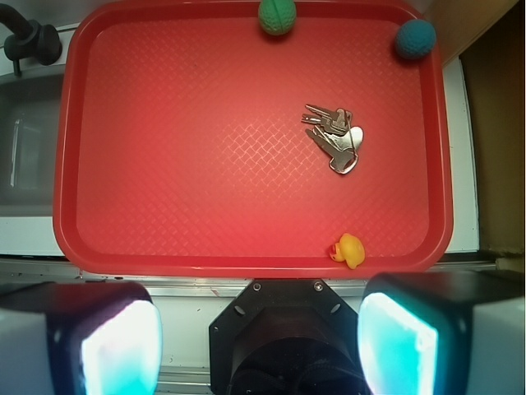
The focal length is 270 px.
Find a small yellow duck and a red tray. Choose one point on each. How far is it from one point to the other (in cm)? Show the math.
Small yellow duck: pixel (349, 249), depth ≈ 24.8 cm
Red tray: pixel (70, 164), depth ≈ 26.9 cm
Gap in the image plane ≈ 28.8 cm
Depth gap = 26.9 − 24.8 = 2.1 cm
Straight-line distance = √(gap in the image plane² + depth gap²) = √(28.8² + 2.1²) = 28.9 cm
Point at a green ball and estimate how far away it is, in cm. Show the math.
Pixel: (277, 15)
Edges: (259, 18), (295, 18)
Span in the image = 295 − 259 = 36 px
Actual span ≈ 3.7 cm
Depth = focal length × actual span / span in the image = 270 × 3.7 / 36 = 27.8 cm
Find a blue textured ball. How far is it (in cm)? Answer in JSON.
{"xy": [415, 39], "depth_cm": 24.9}
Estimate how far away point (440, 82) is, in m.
0.26
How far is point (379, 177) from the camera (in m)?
0.27
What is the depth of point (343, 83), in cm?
27.4
